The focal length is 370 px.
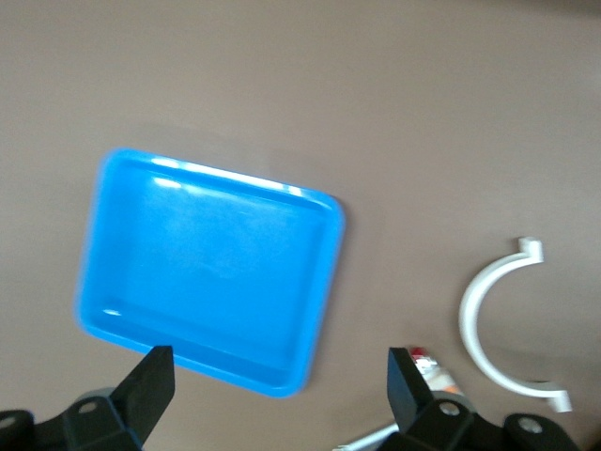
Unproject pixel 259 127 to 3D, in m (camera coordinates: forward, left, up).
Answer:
(0.472, 0.057, 0.132)

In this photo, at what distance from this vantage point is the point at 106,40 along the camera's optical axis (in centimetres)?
50.3

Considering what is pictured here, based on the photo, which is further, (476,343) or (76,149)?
(76,149)

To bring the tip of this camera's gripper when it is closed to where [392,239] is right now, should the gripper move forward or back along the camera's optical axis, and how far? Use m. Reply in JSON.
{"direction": "forward", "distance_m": 0.286}

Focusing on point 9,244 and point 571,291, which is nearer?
point 571,291

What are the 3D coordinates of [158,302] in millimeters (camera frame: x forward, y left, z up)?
(508, 204, -102)

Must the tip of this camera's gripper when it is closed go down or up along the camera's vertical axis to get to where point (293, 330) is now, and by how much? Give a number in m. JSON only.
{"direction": "down", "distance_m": 0.070}

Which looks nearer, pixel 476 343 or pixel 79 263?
pixel 476 343

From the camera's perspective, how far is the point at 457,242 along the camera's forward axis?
1.434ft

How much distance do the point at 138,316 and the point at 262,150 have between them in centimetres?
29.2

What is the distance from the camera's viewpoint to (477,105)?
425 mm

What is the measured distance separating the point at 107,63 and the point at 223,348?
1.402 feet

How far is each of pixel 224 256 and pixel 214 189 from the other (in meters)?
0.091

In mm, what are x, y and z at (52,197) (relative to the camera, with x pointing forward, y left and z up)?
(530, 369, 47)

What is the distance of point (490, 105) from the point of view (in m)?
0.423

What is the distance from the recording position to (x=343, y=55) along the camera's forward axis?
44.9 centimetres

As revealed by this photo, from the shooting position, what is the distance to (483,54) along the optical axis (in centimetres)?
42.1

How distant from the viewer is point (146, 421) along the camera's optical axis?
0.125 m

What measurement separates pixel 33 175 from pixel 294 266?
0.413m

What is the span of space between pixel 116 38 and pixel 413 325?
1.815ft

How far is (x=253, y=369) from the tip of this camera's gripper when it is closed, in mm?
339

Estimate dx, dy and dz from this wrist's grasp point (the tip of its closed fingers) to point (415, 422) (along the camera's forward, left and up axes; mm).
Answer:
(-65, -41, 9)

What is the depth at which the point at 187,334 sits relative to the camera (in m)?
0.503

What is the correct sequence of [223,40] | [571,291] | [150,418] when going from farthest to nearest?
[223,40]
[571,291]
[150,418]

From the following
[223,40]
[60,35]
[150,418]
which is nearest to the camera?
[150,418]

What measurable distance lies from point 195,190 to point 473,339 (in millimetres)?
395

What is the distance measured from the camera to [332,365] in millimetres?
470
